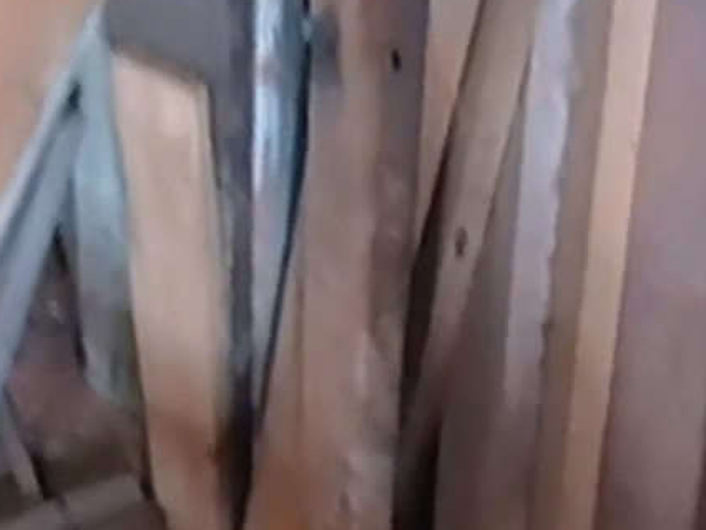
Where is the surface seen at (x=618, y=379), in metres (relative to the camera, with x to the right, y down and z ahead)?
(0.219, 0.094, 1.053)

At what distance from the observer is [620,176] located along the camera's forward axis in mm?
982

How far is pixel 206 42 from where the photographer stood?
0.990 metres

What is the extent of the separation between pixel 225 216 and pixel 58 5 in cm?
21.0

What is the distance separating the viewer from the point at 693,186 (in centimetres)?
97.3

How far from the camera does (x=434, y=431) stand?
1086mm

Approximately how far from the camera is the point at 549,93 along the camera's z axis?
0.963 meters

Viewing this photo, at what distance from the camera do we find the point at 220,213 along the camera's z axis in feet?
3.590

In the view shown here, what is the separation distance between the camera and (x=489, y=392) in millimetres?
1066

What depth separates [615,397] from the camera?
3.473ft

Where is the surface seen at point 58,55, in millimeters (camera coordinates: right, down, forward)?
(-234, -167, 1086)

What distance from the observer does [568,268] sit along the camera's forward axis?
1013 millimetres

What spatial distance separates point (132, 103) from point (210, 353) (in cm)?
27.8

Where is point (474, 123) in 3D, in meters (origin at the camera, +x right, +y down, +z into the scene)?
(0.092, -0.104, 0.974)
